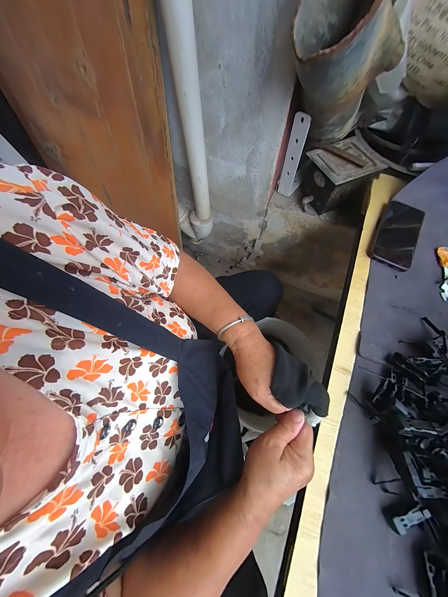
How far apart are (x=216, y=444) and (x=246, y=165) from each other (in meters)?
0.656

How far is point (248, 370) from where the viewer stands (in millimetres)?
231

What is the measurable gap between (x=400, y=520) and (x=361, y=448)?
0.075 metres

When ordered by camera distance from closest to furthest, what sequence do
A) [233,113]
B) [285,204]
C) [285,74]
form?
1. [285,74]
2. [233,113]
3. [285,204]

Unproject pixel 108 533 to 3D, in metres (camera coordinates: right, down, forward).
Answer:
(-0.100, 0.203, 0.163)

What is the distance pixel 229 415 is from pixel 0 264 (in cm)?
42.7

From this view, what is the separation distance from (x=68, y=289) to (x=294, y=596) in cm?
41.4

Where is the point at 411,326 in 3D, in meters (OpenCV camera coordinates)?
(0.332, 0.050, 0.334)

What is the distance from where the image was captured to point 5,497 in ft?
0.389

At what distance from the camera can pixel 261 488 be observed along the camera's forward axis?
200 mm

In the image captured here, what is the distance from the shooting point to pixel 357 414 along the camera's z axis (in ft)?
0.950

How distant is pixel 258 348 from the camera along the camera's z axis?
241 mm

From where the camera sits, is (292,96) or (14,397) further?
(292,96)

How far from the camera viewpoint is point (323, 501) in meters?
0.251

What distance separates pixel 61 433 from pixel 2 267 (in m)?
0.128

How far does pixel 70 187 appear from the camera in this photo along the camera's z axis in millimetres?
164

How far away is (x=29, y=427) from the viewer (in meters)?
0.133

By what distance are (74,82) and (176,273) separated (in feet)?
1.628

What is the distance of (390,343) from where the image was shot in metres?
0.324

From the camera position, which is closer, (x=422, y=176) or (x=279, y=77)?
(x=279, y=77)

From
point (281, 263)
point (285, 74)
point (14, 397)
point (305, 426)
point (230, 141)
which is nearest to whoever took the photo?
point (14, 397)

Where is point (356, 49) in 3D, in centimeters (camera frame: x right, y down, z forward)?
(16.2, -30.5, 23.2)
